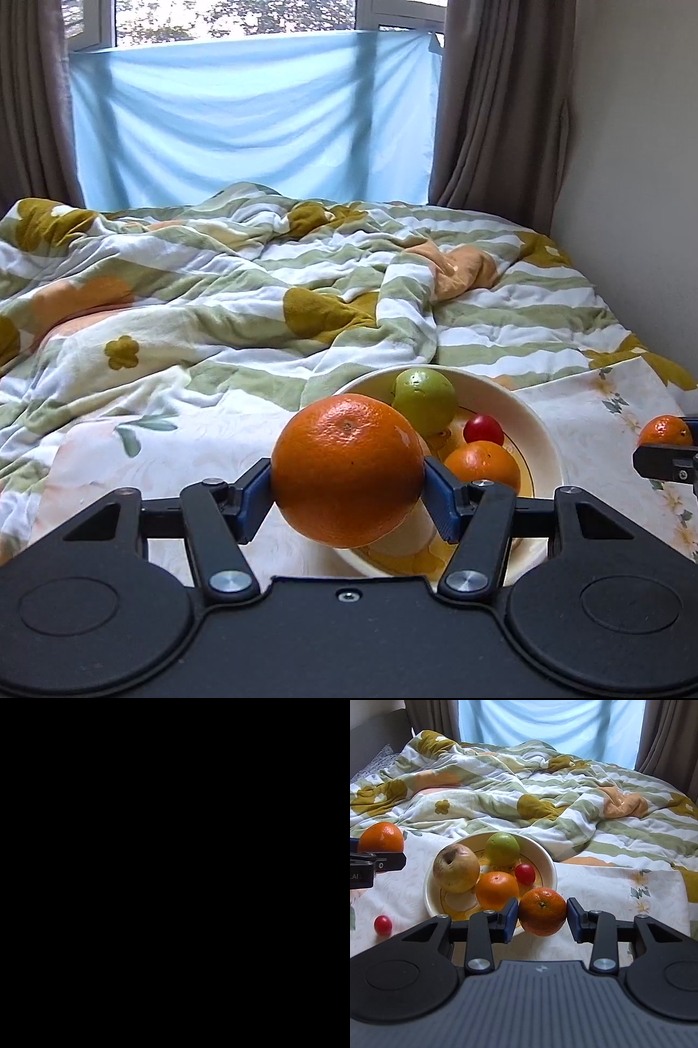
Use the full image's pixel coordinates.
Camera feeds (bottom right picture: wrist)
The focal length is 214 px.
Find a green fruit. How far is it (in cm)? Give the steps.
Position in the image: (502, 849)
Edges: (484, 850), (519, 850)
Size in pixels = 519 - 484 = 35 px
Real size ~ 5.4 cm
Depth = focal length * real size / size in pixels = 214 * 5.4 / 35 = 33.0 cm
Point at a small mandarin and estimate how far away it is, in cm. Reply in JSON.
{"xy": [542, 911], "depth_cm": 12.6}
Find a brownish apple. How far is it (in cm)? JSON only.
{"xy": [456, 868], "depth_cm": 26.6}
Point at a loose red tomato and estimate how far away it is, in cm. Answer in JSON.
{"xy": [383, 925], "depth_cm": 23.7}
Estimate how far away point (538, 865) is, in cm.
33.4
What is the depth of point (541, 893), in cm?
13.3
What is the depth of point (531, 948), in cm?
25.5
